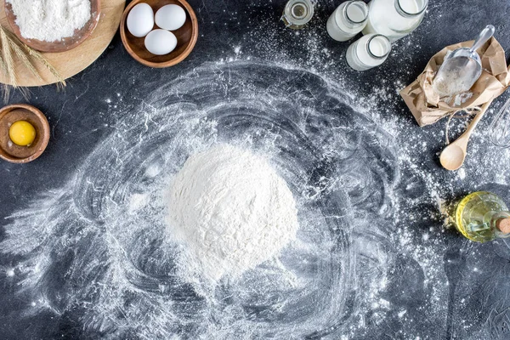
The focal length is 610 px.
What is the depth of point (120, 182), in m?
1.10
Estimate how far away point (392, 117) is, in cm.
111.3
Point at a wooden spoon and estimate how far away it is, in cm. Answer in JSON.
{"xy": [461, 144], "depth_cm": 110.6}
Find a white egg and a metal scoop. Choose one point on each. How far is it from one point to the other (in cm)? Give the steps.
White egg: at (161, 42), depth: about 103.8 cm
Metal scoop: at (461, 67), depth: about 104.6 cm
Offset in the image plane: about 51.8 cm
Depth offset = 104.6 - 103.8 = 0.8 cm
Distance = sqrt(offset in the image plane^2 + depth offset^2) = sqrt(51.8^2 + 0.8^2) = 51.8 cm
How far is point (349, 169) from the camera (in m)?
1.11
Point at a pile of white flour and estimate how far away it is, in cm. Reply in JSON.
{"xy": [229, 211], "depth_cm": 101.7}
